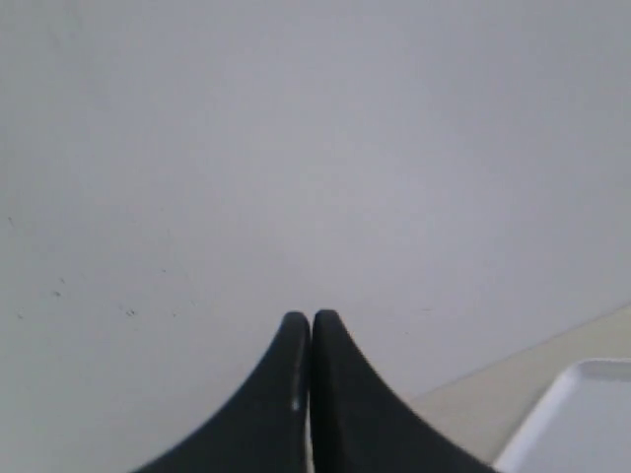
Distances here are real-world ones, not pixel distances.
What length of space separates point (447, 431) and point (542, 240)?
26.4 centimetres

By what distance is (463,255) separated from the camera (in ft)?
2.120

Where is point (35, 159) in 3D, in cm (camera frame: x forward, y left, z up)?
(71.6, 40.6, 8.3)

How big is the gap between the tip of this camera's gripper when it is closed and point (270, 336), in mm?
638

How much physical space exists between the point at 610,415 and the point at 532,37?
0.413 m

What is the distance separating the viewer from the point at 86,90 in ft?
2.308

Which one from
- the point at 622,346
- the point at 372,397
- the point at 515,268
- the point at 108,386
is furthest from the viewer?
the point at 108,386

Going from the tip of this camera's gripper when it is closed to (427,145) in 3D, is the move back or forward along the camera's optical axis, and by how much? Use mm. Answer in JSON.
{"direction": "forward", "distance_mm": 504}

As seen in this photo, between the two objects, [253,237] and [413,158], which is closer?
[413,158]

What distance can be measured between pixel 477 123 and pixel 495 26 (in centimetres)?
11.3

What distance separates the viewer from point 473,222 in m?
0.634

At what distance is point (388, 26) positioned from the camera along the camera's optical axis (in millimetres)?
601

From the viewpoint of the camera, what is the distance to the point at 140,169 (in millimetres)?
709

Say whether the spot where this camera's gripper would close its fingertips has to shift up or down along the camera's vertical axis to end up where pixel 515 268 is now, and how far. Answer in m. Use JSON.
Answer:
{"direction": "down", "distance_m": 0.037}

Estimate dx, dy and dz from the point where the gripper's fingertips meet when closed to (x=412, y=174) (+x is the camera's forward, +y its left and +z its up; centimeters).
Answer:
(51.6, -13.0, 8.5)

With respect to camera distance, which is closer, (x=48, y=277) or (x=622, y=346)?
(x=622, y=346)

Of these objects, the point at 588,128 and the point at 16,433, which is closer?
the point at 588,128

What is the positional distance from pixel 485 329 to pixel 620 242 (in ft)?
0.648

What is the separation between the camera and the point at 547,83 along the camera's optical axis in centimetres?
58.1

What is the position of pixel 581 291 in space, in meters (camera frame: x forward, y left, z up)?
(0.625, -0.341, -0.096)

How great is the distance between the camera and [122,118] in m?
0.702

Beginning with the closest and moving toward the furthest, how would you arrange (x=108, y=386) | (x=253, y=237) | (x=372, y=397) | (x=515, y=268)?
(x=372, y=397), (x=515, y=268), (x=253, y=237), (x=108, y=386)

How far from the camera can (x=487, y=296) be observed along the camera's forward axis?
0.652 meters

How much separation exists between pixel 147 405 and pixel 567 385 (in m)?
0.620

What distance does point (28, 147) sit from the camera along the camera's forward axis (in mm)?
720

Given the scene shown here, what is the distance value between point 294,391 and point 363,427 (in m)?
0.015

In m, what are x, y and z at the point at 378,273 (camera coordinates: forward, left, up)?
(0.677, -0.090, -0.081)
